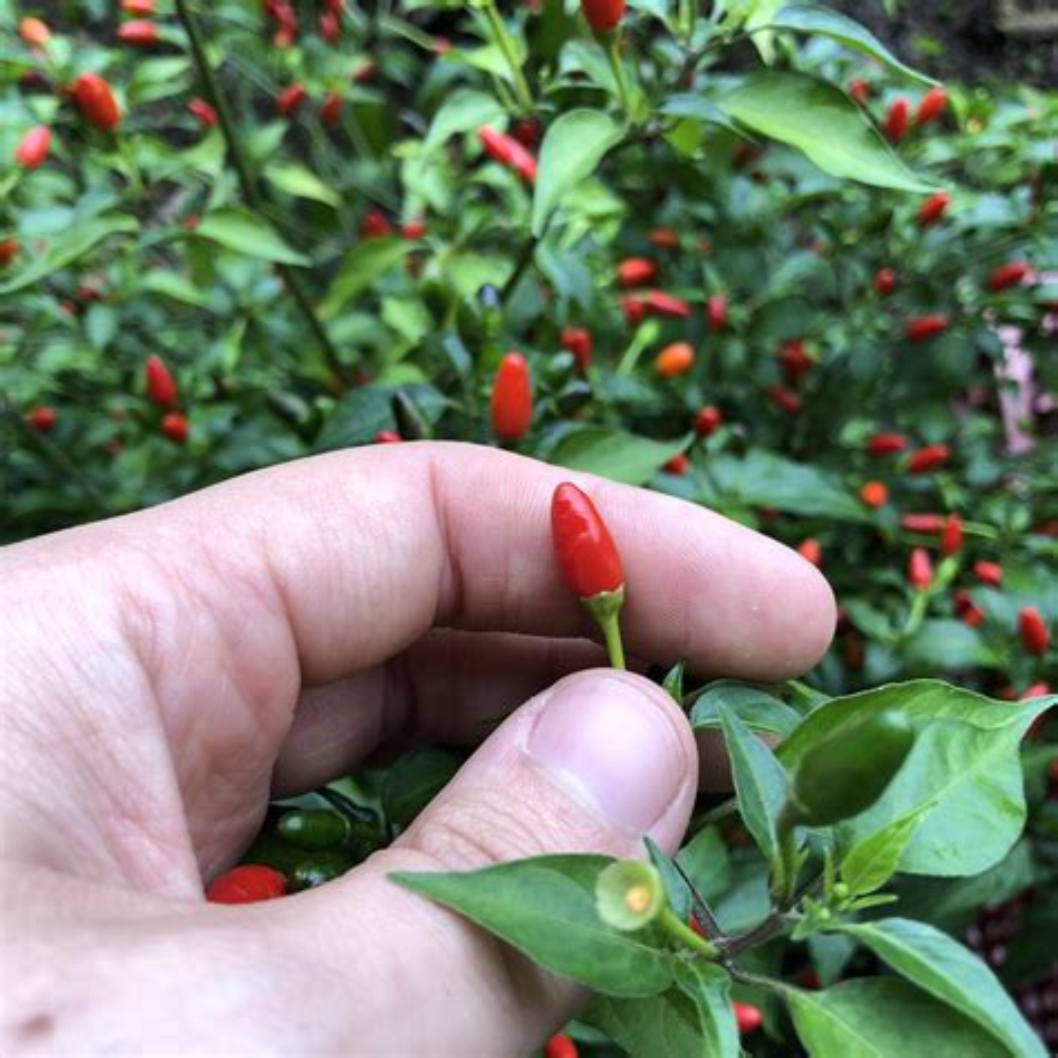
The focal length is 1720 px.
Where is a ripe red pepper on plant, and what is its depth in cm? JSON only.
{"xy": [590, 563], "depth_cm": 21.8}
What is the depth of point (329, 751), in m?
0.25
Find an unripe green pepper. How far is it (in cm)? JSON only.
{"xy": [849, 771], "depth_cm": 15.7}
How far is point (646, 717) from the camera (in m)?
0.20
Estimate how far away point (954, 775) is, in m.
0.19
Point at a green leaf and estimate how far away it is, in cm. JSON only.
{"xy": [552, 920], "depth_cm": 16.9}
